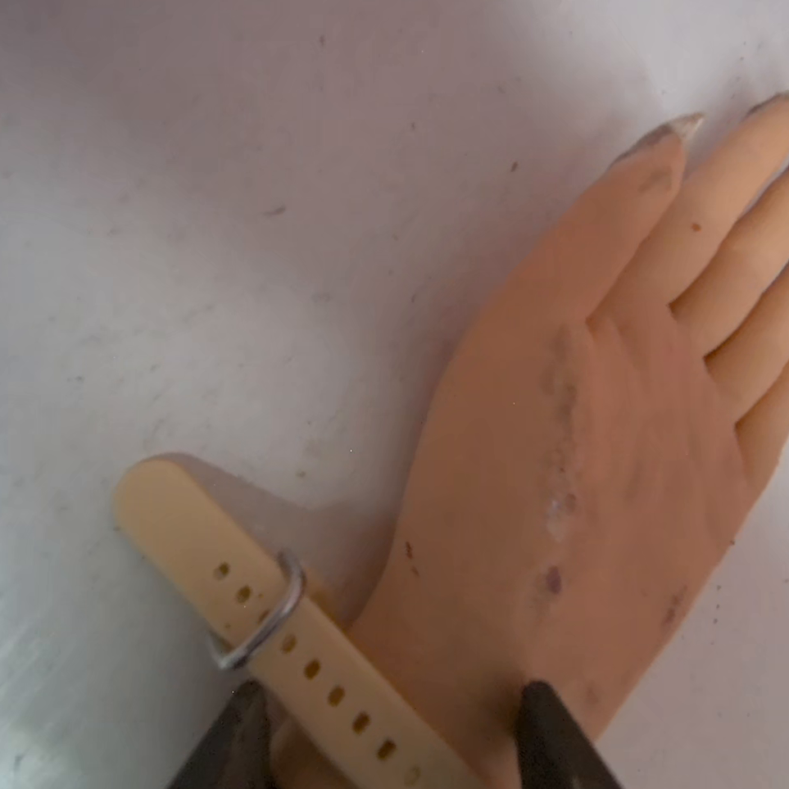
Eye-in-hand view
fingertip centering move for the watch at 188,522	37 mm left, then 29 mm up.
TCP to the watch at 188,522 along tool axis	12 mm.
